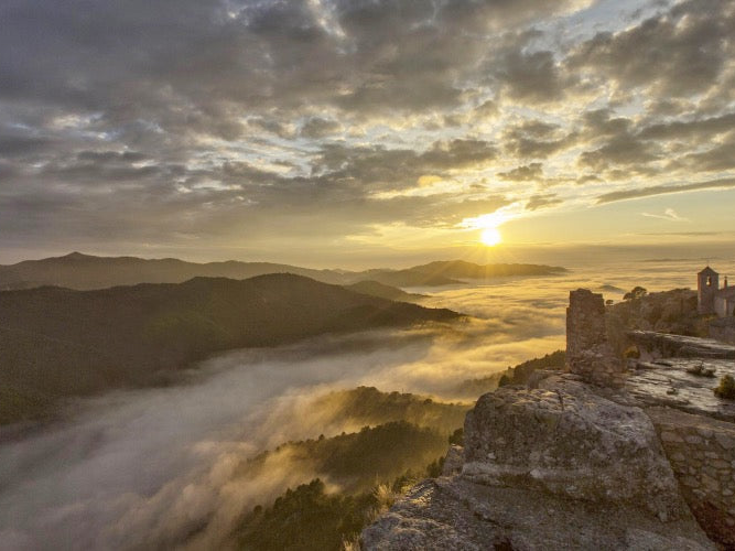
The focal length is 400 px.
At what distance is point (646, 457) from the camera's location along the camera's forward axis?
7599 mm

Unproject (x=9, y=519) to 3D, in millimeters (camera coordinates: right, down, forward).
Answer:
(-58372, 39633, 60910)

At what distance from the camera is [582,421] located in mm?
8007

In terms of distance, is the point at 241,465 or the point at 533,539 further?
the point at 241,465

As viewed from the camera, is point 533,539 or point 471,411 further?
point 471,411

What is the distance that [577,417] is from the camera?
813 cm

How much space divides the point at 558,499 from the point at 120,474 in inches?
3686

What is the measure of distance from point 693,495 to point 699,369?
986 centimetres

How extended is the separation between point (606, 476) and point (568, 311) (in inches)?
206

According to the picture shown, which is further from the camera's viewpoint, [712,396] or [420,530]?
[712,396]

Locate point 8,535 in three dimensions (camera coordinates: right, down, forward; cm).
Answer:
(-5540, 3987, 5762)

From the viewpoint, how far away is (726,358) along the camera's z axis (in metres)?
18.9

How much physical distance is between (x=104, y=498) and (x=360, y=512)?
62063mm

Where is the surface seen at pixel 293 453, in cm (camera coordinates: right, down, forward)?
(-1339, 3129, 6963)

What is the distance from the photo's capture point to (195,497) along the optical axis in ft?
209

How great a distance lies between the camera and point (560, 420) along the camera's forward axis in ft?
26.4

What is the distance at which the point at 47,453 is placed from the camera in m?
73.2

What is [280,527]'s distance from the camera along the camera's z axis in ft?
139

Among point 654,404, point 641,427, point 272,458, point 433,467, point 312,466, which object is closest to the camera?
point 641,427

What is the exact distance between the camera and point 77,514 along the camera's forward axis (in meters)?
63.9

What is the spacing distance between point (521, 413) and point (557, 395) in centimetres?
147

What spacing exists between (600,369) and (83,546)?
76.4 metres

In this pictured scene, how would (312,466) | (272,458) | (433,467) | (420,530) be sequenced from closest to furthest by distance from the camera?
(420,530) → (433,467) → (312,466) → (272,458)
